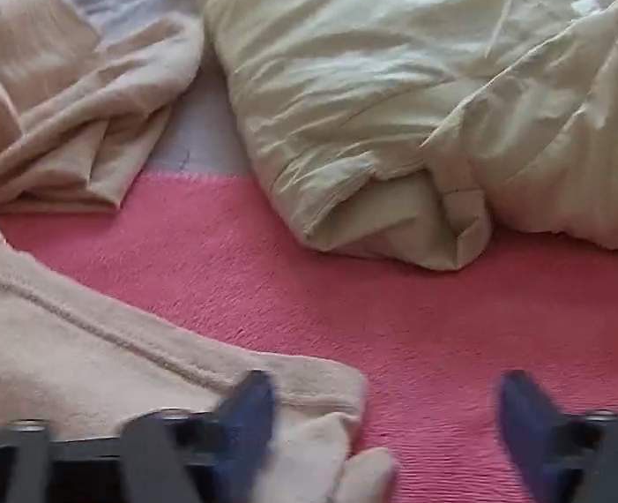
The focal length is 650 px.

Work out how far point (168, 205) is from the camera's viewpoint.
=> 258 millimeters
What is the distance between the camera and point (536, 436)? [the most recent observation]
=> 98 millimeters
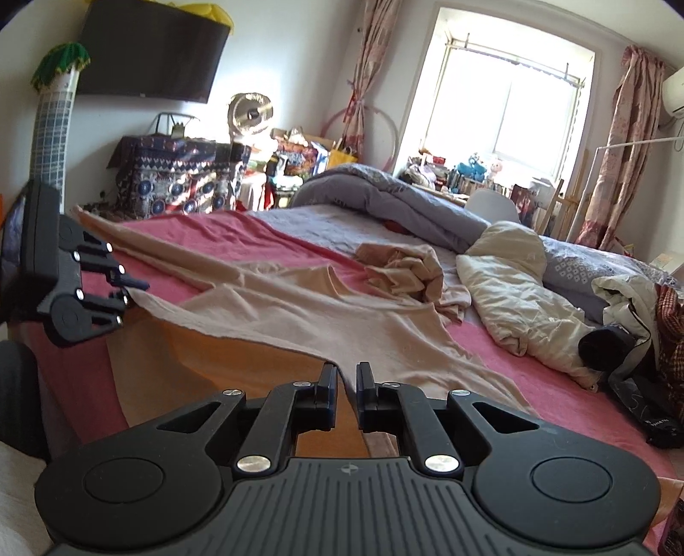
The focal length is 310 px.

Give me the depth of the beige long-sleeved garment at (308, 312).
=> 443 millimeters
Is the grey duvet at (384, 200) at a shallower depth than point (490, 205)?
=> yes
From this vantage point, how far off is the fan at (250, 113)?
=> 1413 millimeters
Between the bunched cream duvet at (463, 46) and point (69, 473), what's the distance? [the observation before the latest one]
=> 233 millimeters
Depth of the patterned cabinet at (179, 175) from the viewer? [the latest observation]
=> 1381 millimeters
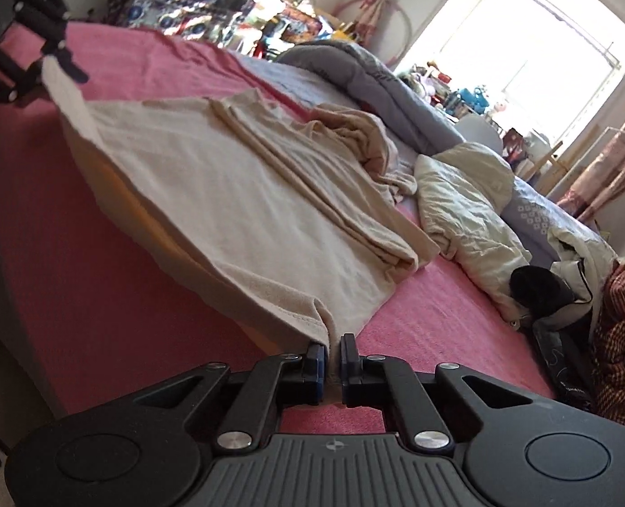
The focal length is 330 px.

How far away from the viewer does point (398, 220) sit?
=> 494 millimeters
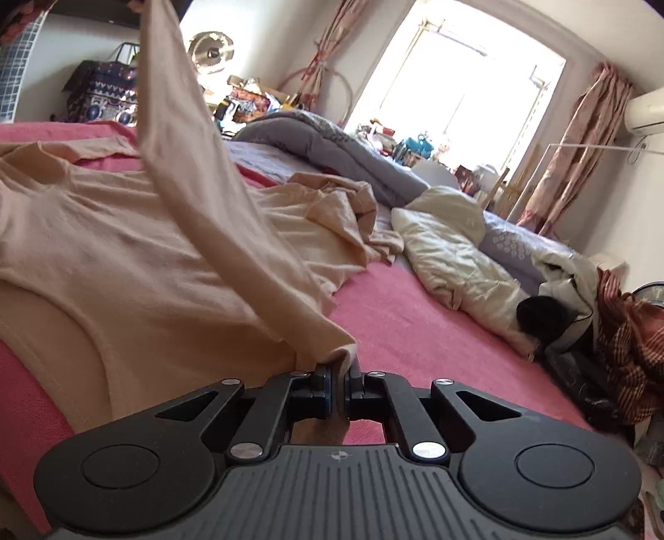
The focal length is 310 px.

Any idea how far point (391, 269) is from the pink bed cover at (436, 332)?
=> 165 millimeters
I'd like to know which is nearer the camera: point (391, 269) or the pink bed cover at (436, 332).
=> the pink bed cover at (436, 332)
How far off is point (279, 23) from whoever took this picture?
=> 1830 millimeters
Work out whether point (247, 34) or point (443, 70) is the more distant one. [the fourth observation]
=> point (443, 70)
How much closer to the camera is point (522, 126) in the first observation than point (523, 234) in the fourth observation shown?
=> 849 millimeters
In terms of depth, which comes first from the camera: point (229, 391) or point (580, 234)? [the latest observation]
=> point (229, 391)
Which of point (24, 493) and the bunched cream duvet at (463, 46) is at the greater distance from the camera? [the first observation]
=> the bunched cream duvet at (463, 46)
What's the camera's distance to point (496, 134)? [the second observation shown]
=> 2642 millimeters
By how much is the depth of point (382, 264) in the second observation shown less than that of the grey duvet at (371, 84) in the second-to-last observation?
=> 397 millimeters
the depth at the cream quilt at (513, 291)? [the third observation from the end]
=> 716 millimeters
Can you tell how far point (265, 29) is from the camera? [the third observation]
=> 1715 millimeters
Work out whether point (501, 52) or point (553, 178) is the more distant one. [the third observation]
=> point (501, 52)
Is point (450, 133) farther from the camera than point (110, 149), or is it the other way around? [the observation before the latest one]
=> point (450, 133)
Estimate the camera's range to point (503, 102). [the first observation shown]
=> 237 millimeters
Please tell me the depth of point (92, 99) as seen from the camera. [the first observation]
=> 277 millimeters
